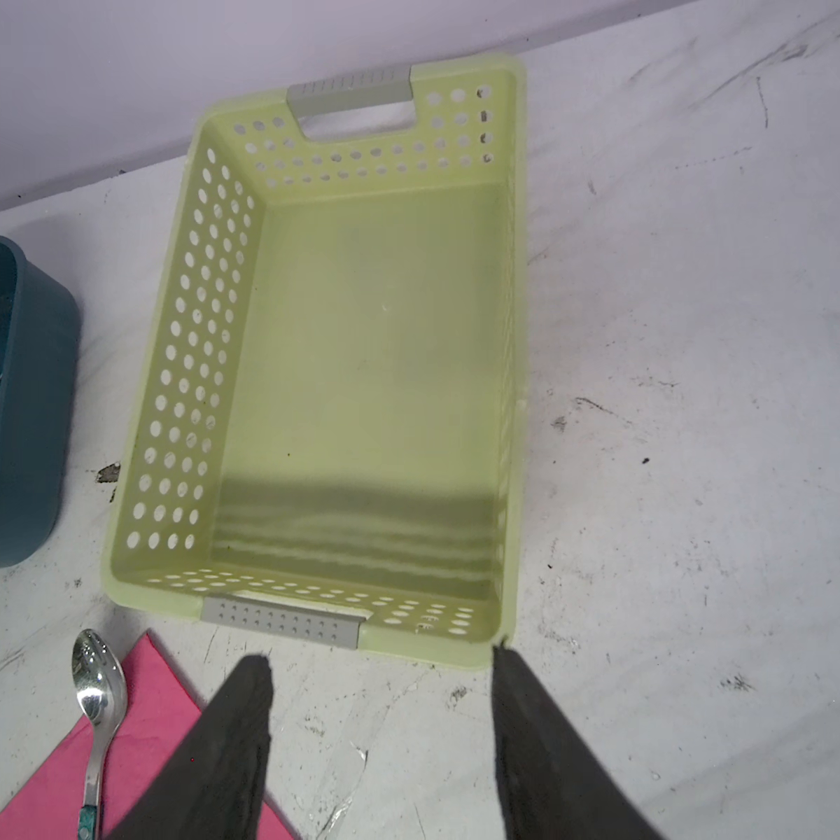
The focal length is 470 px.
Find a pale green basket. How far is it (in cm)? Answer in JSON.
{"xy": [318, 502], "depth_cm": 31.0}
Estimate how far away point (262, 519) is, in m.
0.318
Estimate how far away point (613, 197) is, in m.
0.311
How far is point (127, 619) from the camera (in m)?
0.330
